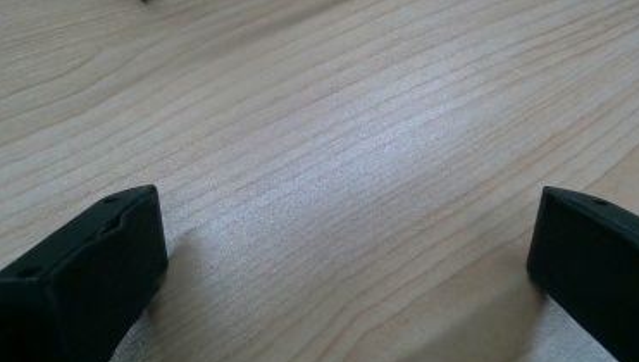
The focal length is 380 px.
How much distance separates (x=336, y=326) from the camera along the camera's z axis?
0.090 metres

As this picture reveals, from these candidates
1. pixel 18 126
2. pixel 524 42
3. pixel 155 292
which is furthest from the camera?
pixel 524 42

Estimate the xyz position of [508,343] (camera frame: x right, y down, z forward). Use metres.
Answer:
(0.045, 0.038, 0.089)

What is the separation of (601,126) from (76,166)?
0.524 feet

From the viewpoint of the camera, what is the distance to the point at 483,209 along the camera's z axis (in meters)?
0.104

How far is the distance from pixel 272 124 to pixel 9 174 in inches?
3.06

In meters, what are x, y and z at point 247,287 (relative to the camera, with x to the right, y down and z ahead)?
(-0.018, 0.027, 0.093)

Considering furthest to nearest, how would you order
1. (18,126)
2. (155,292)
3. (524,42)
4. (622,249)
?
1. (524,42)
2. (18,126)
3. (155,292)
4. (622,249)

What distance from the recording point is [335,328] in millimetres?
90

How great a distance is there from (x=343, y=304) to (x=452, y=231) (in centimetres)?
3.5

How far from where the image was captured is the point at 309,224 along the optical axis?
0.101 metres

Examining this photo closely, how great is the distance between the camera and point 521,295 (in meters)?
0.094

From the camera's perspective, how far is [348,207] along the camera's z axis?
0.340 feet

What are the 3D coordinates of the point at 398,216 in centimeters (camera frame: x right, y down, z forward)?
(2.1, 1.0, 10.3)

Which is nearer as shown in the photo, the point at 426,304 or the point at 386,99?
the point at 426,304

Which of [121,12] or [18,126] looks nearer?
[18,126]

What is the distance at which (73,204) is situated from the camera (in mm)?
102

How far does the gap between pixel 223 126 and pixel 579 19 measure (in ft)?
0.442

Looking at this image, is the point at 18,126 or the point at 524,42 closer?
the point at 18,126

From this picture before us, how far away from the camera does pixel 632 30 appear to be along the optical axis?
0.449ft

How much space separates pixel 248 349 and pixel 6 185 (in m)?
0.084

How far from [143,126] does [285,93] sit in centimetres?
4.5

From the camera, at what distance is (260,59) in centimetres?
12.7
